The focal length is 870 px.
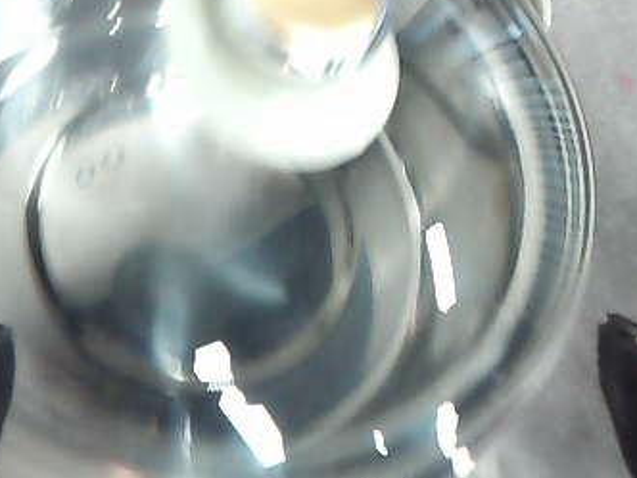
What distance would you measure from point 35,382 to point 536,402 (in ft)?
0.885

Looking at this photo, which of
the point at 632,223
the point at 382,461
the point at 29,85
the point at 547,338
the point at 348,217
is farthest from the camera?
the point at 632,223

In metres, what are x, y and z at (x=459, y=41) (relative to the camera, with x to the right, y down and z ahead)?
(0.054, -0.076, 0.331)

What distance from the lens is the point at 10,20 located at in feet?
0.982

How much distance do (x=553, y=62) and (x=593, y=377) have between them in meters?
0.188

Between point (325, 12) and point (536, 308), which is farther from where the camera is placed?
point (536, 308)

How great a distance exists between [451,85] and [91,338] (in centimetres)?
17.1

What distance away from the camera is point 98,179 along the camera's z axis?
34.4 centimetres

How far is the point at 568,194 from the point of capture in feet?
0.982

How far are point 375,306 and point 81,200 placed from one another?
0.413 ft

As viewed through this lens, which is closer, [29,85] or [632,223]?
[29,85]

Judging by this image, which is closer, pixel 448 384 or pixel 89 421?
pixel 89 421

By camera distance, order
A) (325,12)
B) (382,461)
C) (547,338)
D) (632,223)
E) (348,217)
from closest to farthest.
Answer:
(325,12) → (382,461) → (547,338) → (348,217) → (632,223)

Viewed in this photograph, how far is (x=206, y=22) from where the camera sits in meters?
0.228

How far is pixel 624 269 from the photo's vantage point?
477 millimetres

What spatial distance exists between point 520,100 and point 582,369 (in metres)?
0.180

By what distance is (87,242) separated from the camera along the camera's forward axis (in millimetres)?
341

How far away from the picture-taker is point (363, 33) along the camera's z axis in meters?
0.228

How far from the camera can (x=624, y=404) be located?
0.416 ft

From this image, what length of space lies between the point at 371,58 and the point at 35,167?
15.3 cm

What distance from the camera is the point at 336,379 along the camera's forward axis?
350mm

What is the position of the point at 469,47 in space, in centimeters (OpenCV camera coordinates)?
(5.8, -7.3, 32.9)

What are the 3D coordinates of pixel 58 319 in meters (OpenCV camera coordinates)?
(-0.098, 0.030, 0.332)
